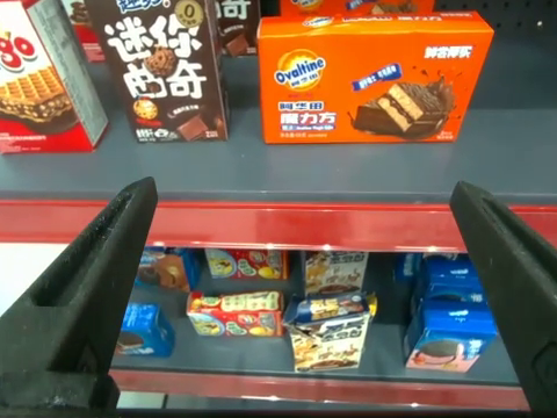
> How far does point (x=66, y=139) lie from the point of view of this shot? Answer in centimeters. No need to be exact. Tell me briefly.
Looks like 35 cm.
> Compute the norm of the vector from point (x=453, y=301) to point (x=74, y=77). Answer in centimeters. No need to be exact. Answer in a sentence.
I'd say 54 cm.
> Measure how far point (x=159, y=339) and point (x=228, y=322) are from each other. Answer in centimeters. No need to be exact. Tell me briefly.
Just about 11 cm.
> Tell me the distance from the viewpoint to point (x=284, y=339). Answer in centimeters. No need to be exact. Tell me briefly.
Around 65 cm.
